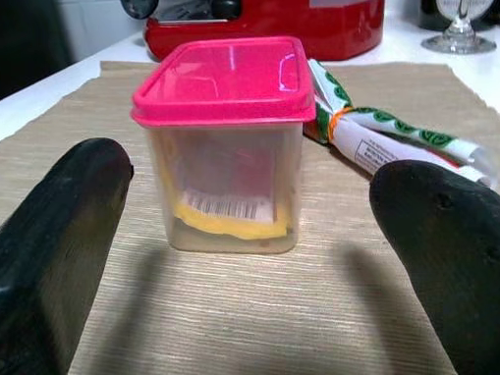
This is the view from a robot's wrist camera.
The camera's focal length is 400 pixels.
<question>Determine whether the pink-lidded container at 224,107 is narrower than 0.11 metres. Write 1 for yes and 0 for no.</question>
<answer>1</answer>
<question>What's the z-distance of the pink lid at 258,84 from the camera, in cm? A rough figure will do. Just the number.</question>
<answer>15</answer>
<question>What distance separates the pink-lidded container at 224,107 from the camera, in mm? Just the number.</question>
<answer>128</answer>
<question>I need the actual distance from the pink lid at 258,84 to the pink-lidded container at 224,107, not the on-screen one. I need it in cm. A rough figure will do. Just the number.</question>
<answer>2</answer>
